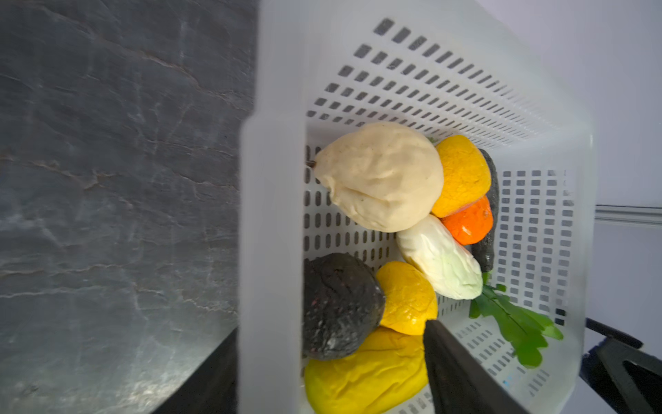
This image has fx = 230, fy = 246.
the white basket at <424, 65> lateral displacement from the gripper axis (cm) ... right: 4.6
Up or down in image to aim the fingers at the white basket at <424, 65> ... up
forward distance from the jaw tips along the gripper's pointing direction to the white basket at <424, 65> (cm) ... 7.0
